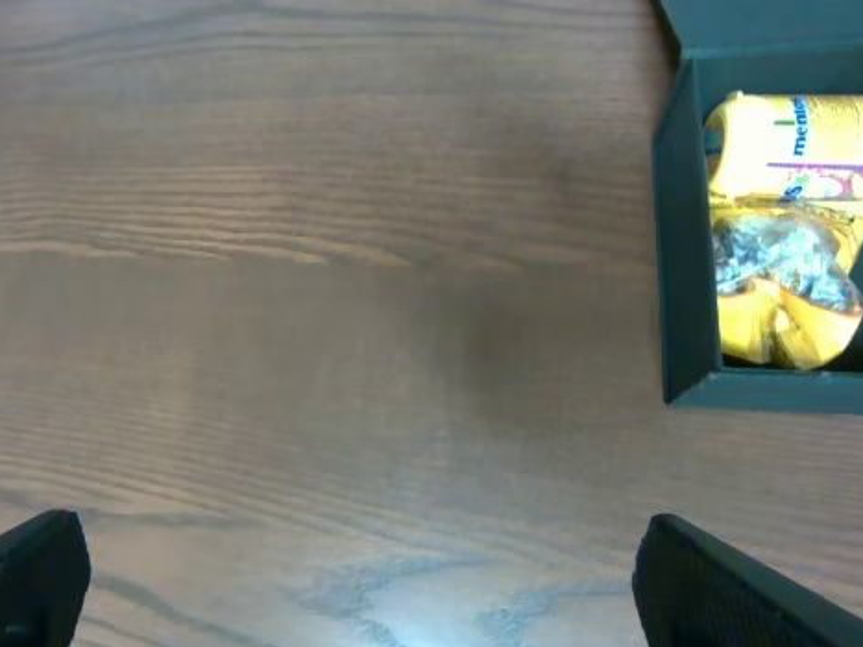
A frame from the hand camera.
Lining up with the box located at (814,47) — what's the left/right and up/down move for the gripper (centimetres)? Use a full sentence.
The horizontal and vertical correction to target the box located at (814,47) is 24.2 cm to the right and 7.0 cm up.
Forward gap along the gripper's axis between gripper tips and the box located at (814,47) (centimetres)? Use a full sentence.
Counting only the direction the gripper points, the box located at (814,47) is ahead of the jaw tips by 27.8 cm.
